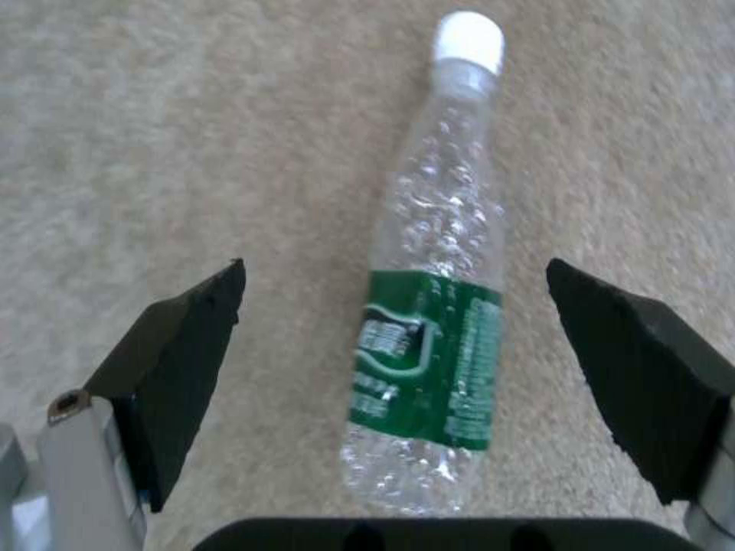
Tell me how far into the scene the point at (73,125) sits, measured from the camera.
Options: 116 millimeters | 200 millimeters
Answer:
200 millimeters
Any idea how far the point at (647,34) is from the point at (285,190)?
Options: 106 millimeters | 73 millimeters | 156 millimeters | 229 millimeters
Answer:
229 millimeters
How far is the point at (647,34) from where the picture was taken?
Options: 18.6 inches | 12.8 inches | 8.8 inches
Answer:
8.8 inches
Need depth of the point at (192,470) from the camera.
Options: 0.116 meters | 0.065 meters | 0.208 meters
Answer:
0.208 meters
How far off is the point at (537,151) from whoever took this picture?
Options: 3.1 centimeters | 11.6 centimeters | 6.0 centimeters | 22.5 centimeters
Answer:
22.5 centimeters
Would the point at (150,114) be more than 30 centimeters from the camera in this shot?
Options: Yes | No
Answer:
No
